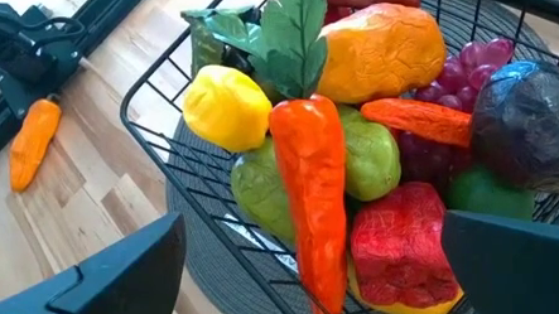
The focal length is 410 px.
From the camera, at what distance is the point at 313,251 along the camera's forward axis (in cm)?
22.6

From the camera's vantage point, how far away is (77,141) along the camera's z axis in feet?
1.696

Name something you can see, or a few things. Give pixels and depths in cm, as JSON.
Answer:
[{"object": "small orange carrot", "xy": [33, 143], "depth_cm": 51.5}, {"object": "basket", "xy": [194, 177], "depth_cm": 42.0}]

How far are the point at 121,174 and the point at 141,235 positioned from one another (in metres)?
0.405

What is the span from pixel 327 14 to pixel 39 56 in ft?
1.445

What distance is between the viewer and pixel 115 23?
0.588 metres

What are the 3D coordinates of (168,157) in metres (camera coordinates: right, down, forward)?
(-0.121, 0.000, 0.446)

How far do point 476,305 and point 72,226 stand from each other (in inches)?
18.28

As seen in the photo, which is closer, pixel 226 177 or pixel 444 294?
pixel 444 294

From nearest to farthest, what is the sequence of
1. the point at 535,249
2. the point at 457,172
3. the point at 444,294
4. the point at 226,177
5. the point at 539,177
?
the point at 535,249 → the point at 539,177 → the point at 444,294 → the point at 457,172 → the point at 226,177

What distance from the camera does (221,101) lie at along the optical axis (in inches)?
9.95

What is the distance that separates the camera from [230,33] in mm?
222

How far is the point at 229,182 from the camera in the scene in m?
0.403

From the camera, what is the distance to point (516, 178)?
0.200 metres

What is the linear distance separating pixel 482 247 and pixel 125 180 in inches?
16.85

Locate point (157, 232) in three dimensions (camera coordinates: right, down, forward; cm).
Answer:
(-2.7, 1.7, 9.0)

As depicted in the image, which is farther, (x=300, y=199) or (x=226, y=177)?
(x=226, y=177)

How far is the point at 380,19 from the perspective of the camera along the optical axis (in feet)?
0.788
